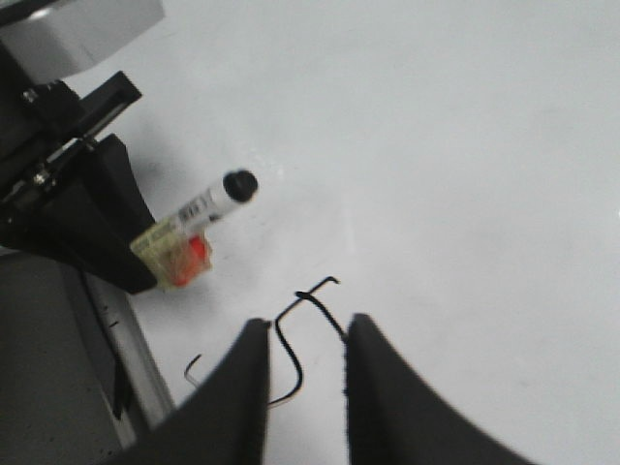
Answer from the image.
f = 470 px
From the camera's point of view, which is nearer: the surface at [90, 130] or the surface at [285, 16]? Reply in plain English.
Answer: The surface at [90, 130] is closer to the camera.
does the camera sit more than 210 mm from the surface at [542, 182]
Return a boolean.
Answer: true
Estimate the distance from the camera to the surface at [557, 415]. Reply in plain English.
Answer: The camera is 231 mm from the surface at [557, 415].
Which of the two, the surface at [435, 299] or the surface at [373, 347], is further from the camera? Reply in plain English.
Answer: The surface at [435, 299] is more distant.
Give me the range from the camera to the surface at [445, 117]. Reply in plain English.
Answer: Depth: 293 mm.
